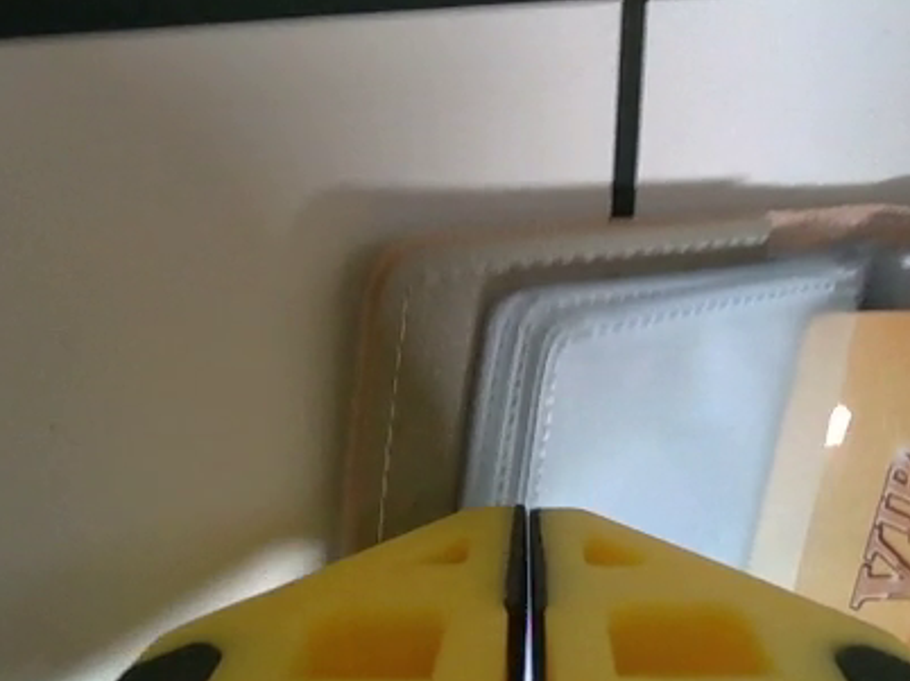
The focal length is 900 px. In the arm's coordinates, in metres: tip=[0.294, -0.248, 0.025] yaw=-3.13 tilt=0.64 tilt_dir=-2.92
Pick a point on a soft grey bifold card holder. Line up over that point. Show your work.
Soft grey bifold card holder: at (628, 397)
Going straight down, the gripper lands at: (490, 512)
Gap right in the image ~ 0.019 m
Gap up in the image ~ 0.009 m
Image right, in the arm's axes = (cos(yaw), sin(yaw)) = (cos(-3.13), sin(-3.13)) = (-1.000, -0.012)
Image up, in the arm's axes = (-sin(yaw), cos(yaw)) = (0.012, -1.000)
Move = gap right * image right + gap up * image up = 0.019 * (-1.000, -0.012) + 0.009 * (0.012, -1.000) = (-0.019, -0.009) m
New position = tip + move = (0.294, -0.248) + (-0.019, -0.009) = (0.275, -0.257) m
Length of the move = sqrt((-0.019)**2 + (-0.009)**2) = 0.021 m
Lined up to begin with (within 0.02 m)? 0.021 >= 0.02, so no
